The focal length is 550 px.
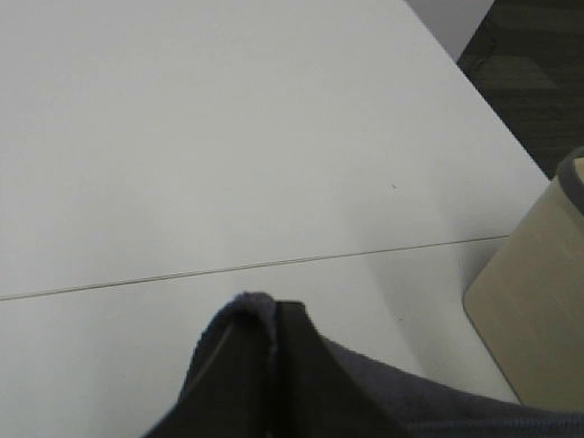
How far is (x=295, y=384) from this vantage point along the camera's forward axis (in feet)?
0.282

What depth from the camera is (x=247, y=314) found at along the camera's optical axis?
11.0 centimetres

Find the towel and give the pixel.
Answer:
(448, 429)

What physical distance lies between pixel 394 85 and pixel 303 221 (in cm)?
35.9

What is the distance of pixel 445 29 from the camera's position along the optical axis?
56.04 inches

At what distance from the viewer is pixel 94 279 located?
52.3 cm

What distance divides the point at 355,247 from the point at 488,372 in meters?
0.186

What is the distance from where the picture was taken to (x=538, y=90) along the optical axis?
2.753m

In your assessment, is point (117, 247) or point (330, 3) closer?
point (117, 247)

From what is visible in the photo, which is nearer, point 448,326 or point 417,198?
point 448,326

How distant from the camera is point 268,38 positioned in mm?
882

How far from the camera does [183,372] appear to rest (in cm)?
49.0

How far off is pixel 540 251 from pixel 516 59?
2688 mm

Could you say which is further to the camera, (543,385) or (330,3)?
(330,3)

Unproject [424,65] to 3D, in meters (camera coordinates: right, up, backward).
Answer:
(0.228, 0.265, -0.959)

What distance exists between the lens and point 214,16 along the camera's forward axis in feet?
2.889

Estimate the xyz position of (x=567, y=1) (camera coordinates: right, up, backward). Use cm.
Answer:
(175.2, 138.7, -358.8)

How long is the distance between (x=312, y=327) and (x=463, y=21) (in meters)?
1.498
